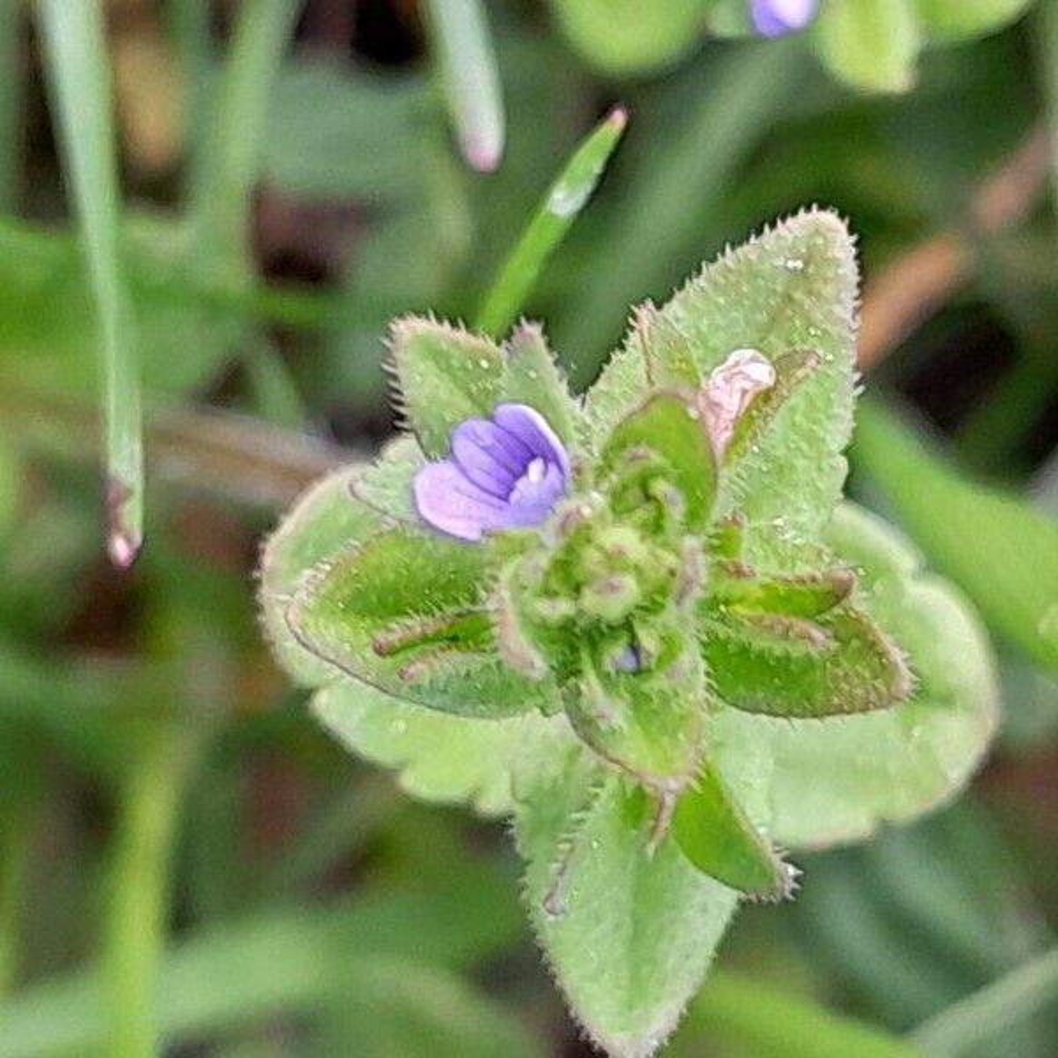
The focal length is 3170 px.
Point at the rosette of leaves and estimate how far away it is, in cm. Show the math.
Pixel: (642, 628)
Opposite edges: (642, 1051), (649, 311)
Span in the image = √((649 − 642)² + (1051 − 311)²) = 740 px
Real span ≈ 1.9 cm
Distance = focal length × real span ÷ span in the image = 3170 × 1.9 ÷ 740 = 8.1 cm
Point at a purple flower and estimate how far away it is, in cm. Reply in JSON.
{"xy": [494, 475], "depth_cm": 7.6}
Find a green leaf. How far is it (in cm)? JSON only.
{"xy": [886, 741], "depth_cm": 9.2}
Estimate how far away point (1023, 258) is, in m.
0.118
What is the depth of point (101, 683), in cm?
11.3
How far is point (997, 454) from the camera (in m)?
0.122
